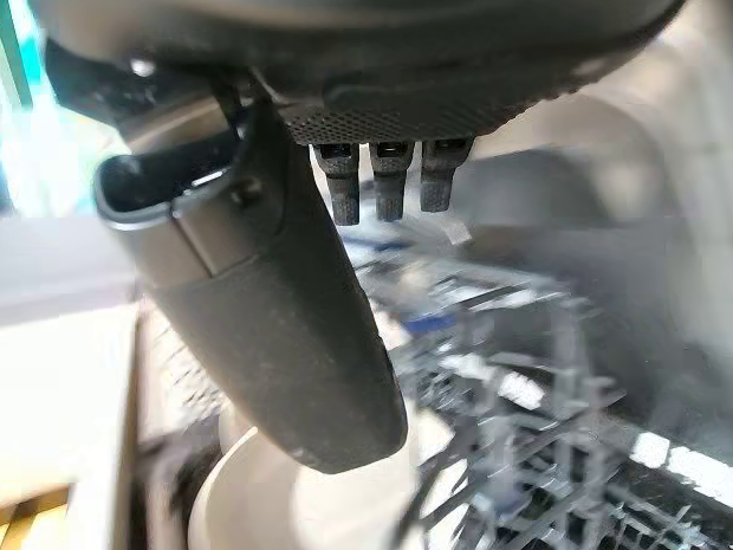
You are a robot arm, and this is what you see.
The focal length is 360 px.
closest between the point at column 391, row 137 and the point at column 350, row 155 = the point at column 391, row 137
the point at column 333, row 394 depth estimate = 79 millimeters
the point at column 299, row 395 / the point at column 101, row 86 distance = 62 millimeters
